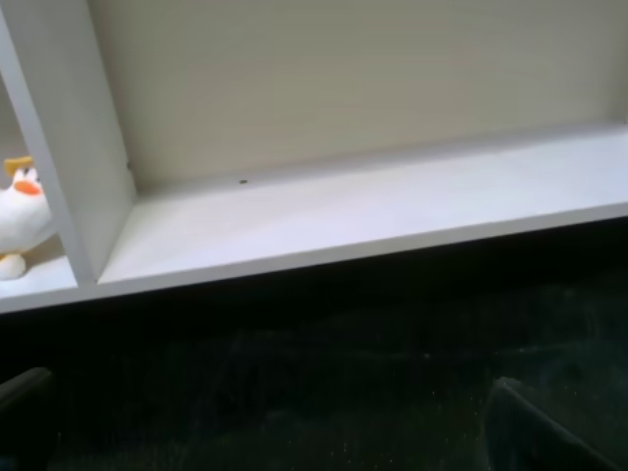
Input: If you measured straight from point (55, 291) to point (299, 306) with a ruler, what would you get in cm?
Output: 19.7
Input: Any idea how far point (34, 396) is from point (370, 115) in cm?
Output: 45.6
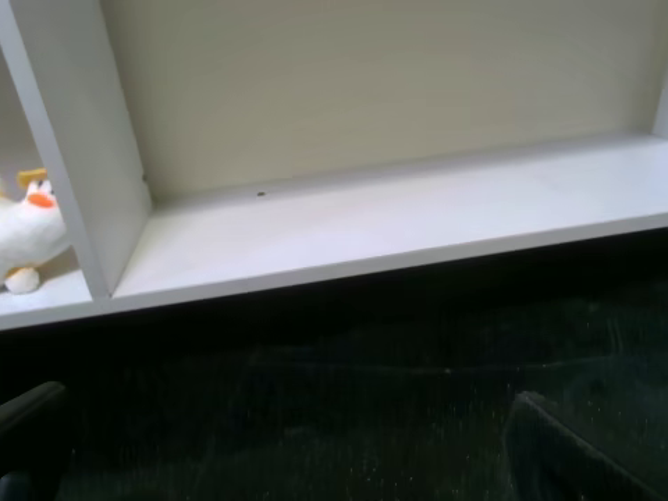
Input: If you measured straight from point (482, 100) to point (418, 198) with a ruler, what would you get in cm?
Output: 16.4
Input: Any idea how far point (642, 386) is from point (299, 61) in cm?
Output: 37.9
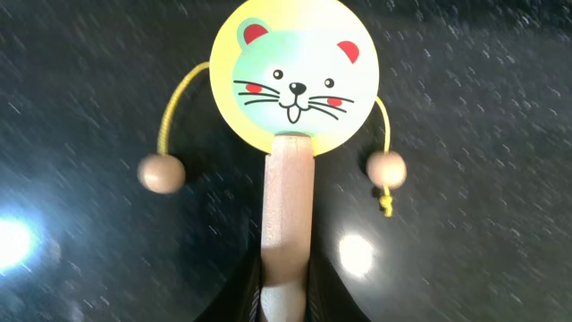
Input: If you measured straight from point (194, 249) to point (128, 292) with a ruler, what would you get in cm?
Output: 2.8
Input: Any idea how far point (210, 135) is from point (250, 165) in cm?
Output: 1.7
